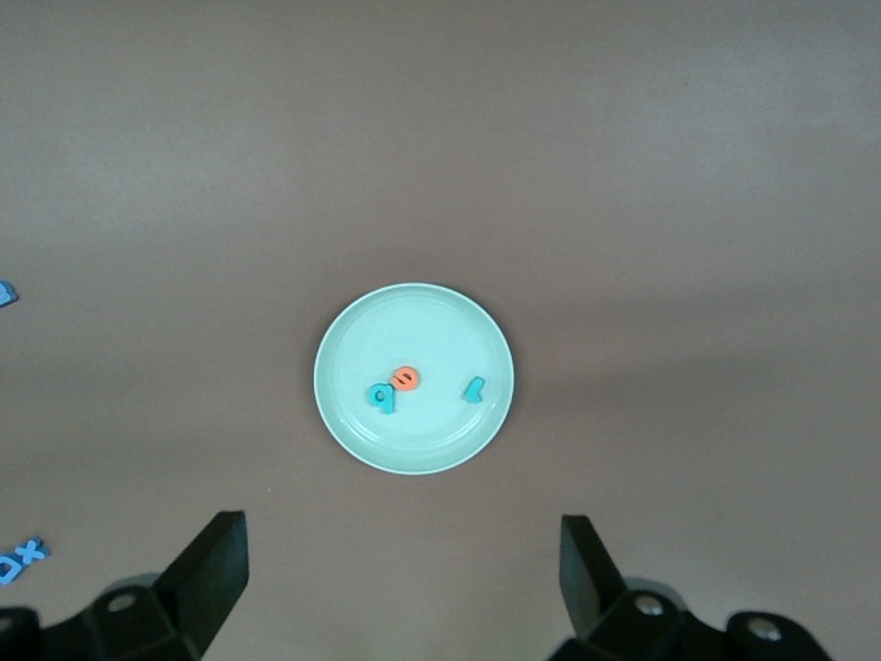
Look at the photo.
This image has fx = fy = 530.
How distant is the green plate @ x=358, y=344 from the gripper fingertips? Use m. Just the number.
0.386
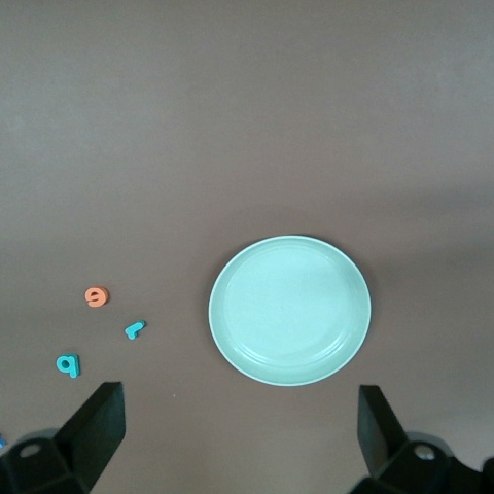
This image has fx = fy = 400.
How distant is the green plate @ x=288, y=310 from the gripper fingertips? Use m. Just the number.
0.347
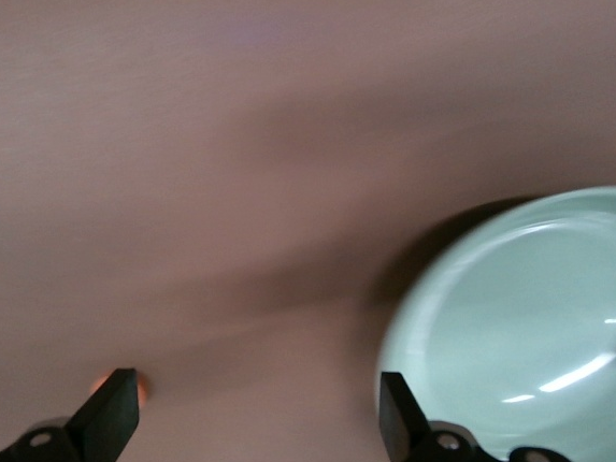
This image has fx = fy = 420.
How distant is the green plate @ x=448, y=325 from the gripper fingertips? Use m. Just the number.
0.122
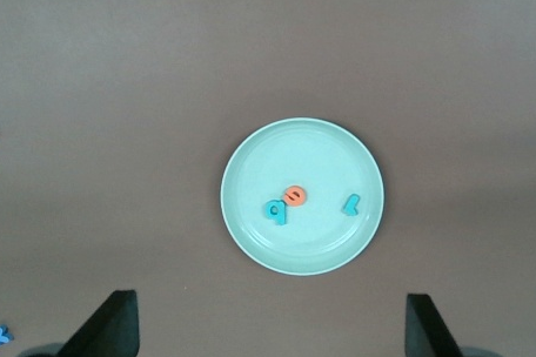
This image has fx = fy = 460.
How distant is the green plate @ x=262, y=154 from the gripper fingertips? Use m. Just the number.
0.406
